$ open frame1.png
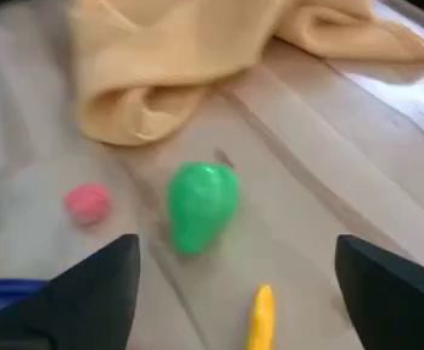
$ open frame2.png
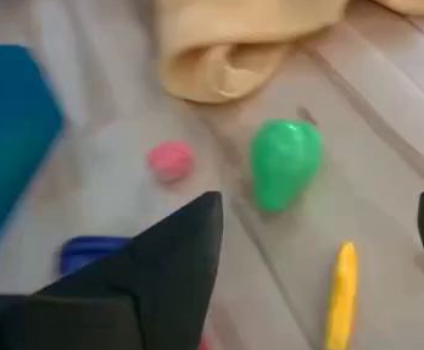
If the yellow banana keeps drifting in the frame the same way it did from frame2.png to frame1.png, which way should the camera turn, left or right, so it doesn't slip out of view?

left

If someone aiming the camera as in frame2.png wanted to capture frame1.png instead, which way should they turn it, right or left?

right

